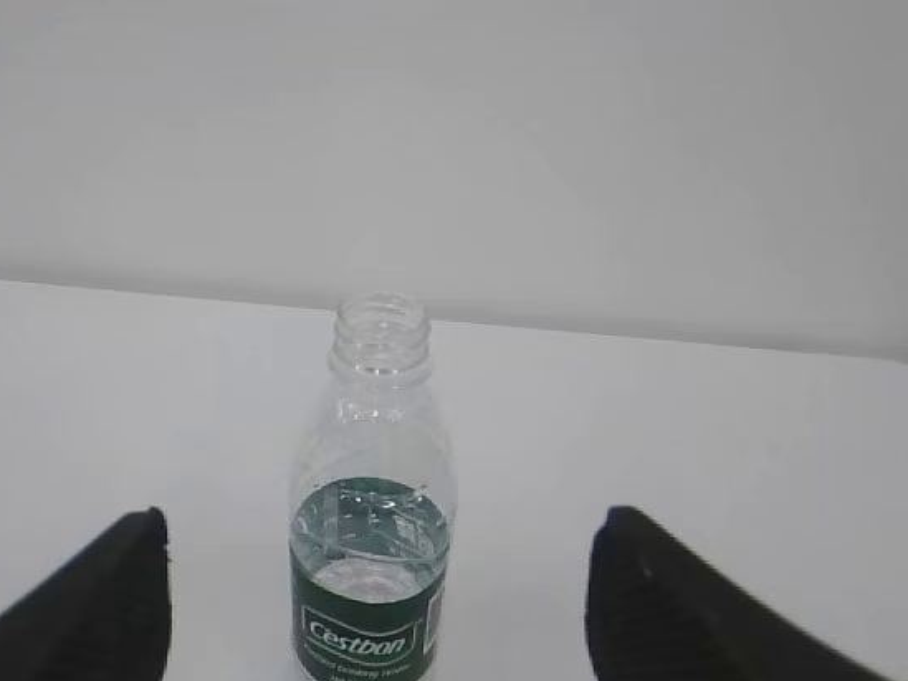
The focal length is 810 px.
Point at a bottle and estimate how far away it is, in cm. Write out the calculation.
Position in the image: (372, 480)
Edges: (292, 506), (454, 511)
Size in pixels = sqrt((454 - 292)**2 + (511 - 506)**2) = 162 px
Actual size ~ 5.5 cm
Depth = focal length * actual size / size in pixels = 810 * 5.5 / 162 = 27.5 cm
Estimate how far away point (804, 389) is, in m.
0.514
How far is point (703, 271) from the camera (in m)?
0.549
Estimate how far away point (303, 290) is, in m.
0.591
